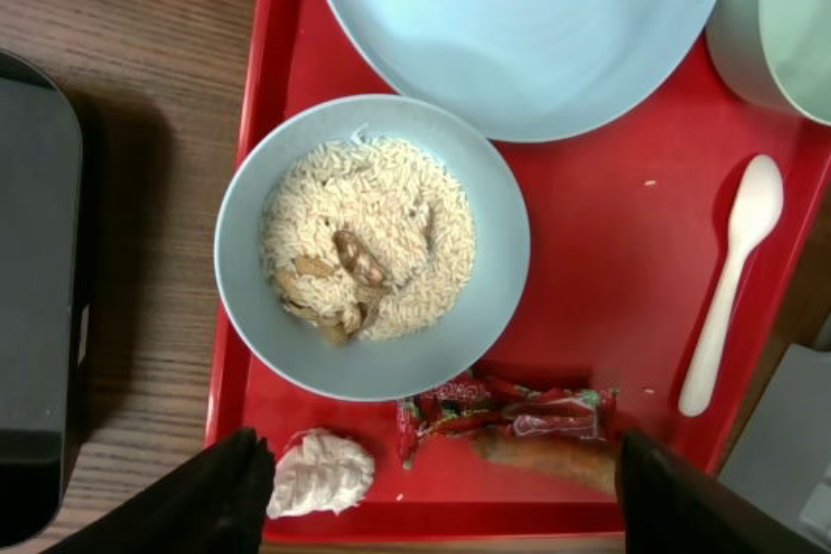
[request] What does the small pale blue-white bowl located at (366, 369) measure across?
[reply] About 11.8 cm across.
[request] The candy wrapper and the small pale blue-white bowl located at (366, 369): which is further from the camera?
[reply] The candy wrapper lies farther out.
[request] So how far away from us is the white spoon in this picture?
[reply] Around 27.8 cm.
